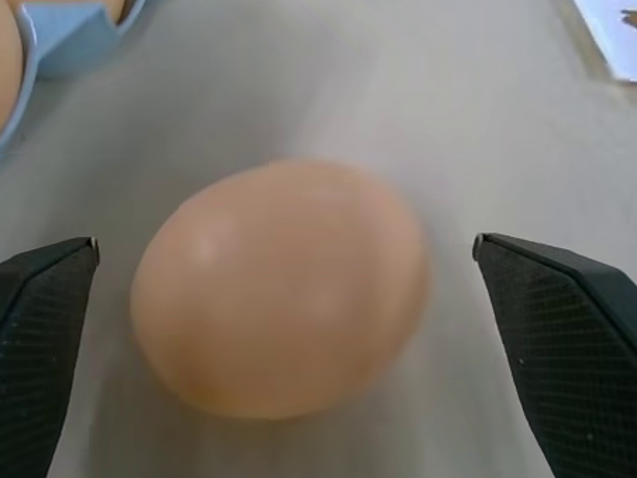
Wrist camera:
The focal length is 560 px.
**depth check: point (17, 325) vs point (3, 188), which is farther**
Point (3, 188)

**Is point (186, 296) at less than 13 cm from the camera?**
Yes

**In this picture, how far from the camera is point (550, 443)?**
8.2 cm

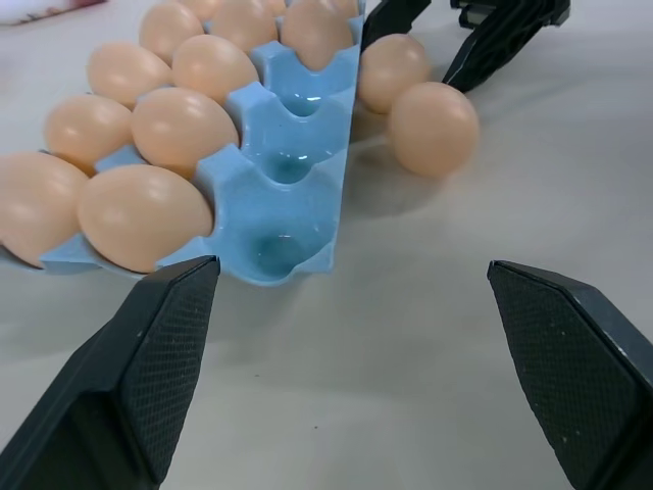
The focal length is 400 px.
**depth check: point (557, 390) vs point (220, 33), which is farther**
Point (220, 33)

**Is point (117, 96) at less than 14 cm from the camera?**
No

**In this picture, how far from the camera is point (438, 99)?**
16.7 cm

